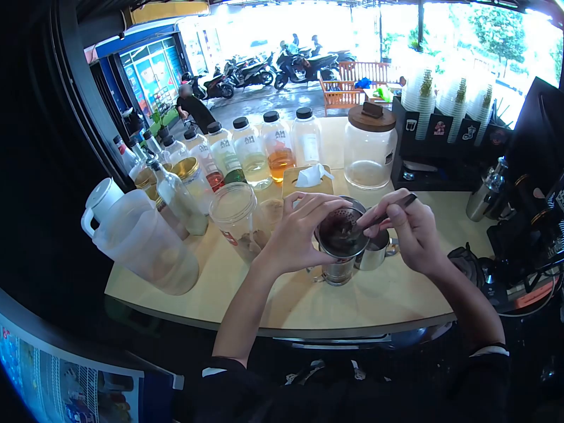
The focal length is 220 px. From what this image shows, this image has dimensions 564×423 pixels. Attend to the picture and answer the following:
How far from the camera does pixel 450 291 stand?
205mm

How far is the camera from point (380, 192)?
584mm

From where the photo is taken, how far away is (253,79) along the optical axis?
5.472m

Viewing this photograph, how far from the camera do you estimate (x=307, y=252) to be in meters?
0.287

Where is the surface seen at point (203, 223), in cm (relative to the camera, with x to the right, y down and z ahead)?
(-23.4, 3.5, 61.1)

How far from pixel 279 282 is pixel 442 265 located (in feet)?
1.149

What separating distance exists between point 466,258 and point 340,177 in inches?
17.38

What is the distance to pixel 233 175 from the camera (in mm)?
690

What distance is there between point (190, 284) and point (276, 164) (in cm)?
43.0

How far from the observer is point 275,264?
29.1cm

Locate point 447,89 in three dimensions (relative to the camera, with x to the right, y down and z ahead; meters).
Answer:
(0.421, -0.331, 0.375)

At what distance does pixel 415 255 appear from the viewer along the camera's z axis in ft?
0.659

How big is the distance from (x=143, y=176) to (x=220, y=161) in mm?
294

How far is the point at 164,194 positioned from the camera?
1.636ft

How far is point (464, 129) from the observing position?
1.289 feet

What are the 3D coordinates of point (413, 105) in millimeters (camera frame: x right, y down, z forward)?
(322, -273, 422)
